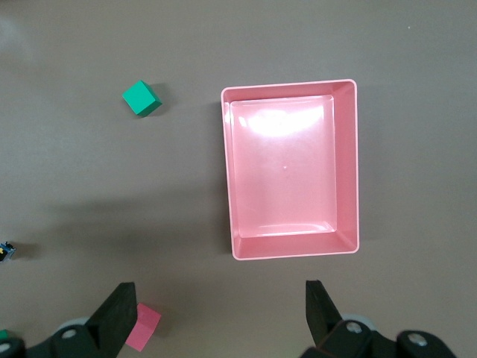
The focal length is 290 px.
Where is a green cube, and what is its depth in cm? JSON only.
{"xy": [141, 98], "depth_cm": 56.0}
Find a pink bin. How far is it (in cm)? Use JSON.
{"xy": [350, 171], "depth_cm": 55.0}
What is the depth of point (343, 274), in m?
0.654
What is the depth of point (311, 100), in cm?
60.1
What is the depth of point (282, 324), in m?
0.674
